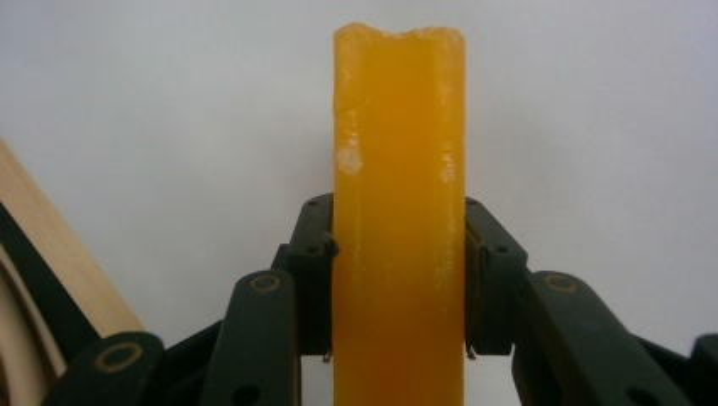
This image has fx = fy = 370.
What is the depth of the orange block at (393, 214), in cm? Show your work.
Physical span ≈ 2.7 cm
Edge pixels: (334, 214), (463, 215)
Apparent span = sqrt((463 - 334)^2 + (215 - 214)^2) = 129 px
Depth = focal length * physical span / apparent span = 370 * 2.7 / 129 = 7.7 cm
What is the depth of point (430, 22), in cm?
18.8
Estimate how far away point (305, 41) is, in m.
0.190
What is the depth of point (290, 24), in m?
0.191
